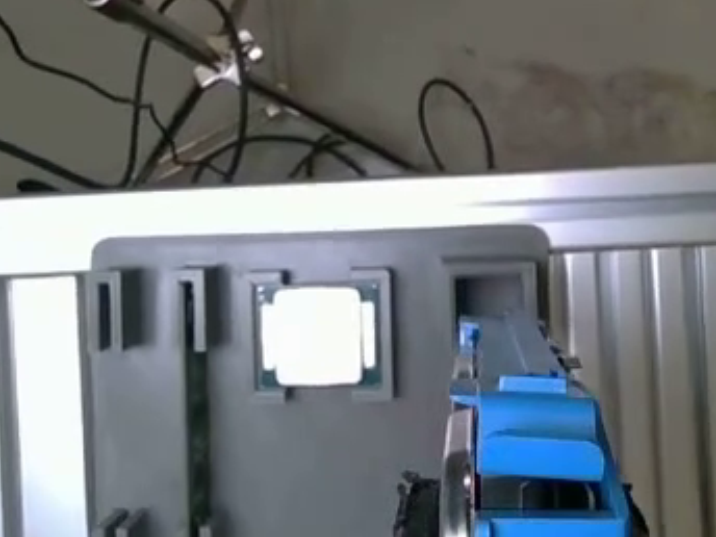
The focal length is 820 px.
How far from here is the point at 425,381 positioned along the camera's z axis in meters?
0.37

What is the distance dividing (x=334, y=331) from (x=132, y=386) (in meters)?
0.10

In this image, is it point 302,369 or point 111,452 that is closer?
point 302,369

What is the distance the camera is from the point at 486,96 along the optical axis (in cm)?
118.8

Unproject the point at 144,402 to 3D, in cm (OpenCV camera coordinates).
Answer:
(-9.5, 6.0, 38.7)

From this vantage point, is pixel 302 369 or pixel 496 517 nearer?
pixel 496 517

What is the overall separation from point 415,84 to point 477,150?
0.14 meters

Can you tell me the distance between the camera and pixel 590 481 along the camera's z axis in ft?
0.39

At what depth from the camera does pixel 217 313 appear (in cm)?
37.7

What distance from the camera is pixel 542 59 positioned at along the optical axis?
3.860 feet

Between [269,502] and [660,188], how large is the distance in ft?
0.75

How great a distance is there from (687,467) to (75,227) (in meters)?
0.30

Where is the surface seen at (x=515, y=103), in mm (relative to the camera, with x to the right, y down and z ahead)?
(233, -245, 1184)

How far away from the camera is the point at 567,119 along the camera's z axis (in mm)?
1178

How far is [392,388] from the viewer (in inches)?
14.33

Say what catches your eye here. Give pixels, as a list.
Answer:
- disk [458,504]

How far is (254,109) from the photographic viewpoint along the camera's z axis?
1.19 meters
